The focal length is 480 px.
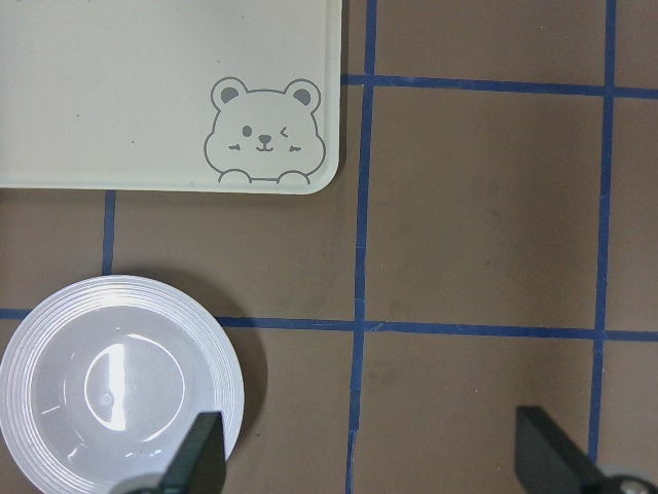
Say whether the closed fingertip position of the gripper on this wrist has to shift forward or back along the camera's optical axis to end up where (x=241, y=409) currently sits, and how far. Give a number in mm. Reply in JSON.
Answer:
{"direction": "forward", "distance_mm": 278}

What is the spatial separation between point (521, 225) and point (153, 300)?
35.8cm

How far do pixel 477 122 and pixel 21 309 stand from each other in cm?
48.2

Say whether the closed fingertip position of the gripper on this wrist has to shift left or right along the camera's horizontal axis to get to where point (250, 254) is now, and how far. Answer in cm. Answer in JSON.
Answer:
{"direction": "left", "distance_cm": 9.1}

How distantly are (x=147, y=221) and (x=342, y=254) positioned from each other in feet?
0.631

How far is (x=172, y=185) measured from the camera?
461 mm

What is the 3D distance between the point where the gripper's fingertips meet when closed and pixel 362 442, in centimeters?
34.0

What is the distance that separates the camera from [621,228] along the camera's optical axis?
47.3 centimetres

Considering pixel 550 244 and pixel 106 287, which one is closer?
pixel 106 287

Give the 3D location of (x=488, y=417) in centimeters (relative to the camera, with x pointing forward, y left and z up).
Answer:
(47.4, -15.6, -16.9)

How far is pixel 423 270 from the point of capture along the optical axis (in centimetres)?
47.0

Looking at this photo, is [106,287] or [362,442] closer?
[106,287]

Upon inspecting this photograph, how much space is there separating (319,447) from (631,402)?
315mm

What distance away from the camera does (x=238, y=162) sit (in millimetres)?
463

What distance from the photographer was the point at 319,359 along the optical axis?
1.542 ft

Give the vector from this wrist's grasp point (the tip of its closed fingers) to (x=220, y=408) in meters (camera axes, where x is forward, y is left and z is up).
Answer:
(0.282, 0.114, -0.091)

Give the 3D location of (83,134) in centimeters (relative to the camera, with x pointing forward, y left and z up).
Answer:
(45.9, 23.8, 10.8)

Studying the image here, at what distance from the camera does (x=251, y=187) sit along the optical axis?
1.521 ft

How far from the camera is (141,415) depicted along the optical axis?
46.3 cm

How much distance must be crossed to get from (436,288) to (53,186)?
1.255ft

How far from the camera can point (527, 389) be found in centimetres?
47.4

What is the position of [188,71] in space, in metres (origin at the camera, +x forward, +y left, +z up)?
(0.460, 0.137, 0.169)

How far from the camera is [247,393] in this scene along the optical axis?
469mm

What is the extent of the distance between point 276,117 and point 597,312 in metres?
0.371
